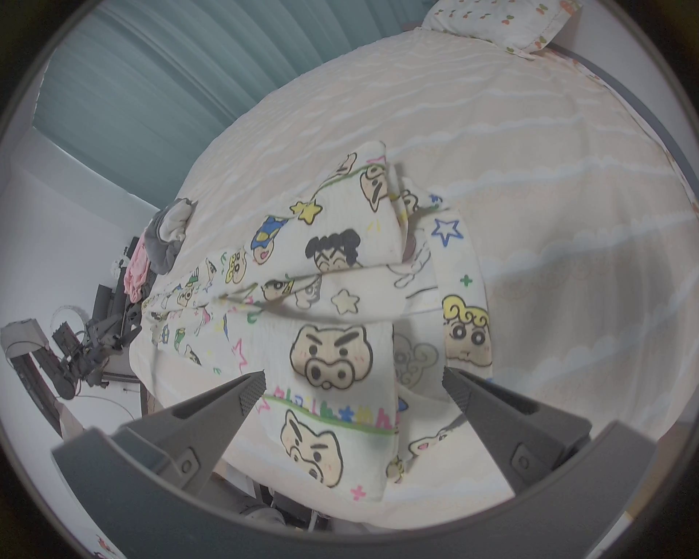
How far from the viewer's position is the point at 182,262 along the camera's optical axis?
36.9cm

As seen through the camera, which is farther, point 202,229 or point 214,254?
point 202,229

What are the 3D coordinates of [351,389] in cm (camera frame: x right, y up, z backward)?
(0.1, -5.7, -9.0)

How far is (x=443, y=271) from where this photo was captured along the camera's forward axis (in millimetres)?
126

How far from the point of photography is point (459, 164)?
143 mm

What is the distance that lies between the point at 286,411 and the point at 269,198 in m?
0.268

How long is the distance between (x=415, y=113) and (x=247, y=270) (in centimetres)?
27.8

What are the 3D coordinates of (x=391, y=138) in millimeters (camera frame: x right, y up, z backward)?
(50, 167, -188)

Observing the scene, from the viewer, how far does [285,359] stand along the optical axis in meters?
0.110

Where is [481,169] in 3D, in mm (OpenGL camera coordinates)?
(118, 99, -133)

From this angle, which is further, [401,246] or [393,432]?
[401,246]

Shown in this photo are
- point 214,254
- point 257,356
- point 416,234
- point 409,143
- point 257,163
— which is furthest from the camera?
point 257,163

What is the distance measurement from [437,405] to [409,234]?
0.410ft

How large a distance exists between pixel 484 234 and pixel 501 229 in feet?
0.049

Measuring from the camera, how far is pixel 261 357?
0.382 ft

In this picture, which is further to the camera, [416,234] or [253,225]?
[253,225]

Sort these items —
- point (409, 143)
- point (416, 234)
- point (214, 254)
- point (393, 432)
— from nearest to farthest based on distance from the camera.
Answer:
point (393, 432) → point (416, 234) → point (409, 143) → point (214, 254)

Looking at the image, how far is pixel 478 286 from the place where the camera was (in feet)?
0.368

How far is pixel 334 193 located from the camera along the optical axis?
0.143 metres

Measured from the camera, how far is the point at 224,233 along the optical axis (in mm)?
290

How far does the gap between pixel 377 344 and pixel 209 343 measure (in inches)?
7.62

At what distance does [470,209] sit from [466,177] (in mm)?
36

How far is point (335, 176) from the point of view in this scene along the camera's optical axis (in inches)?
5.81
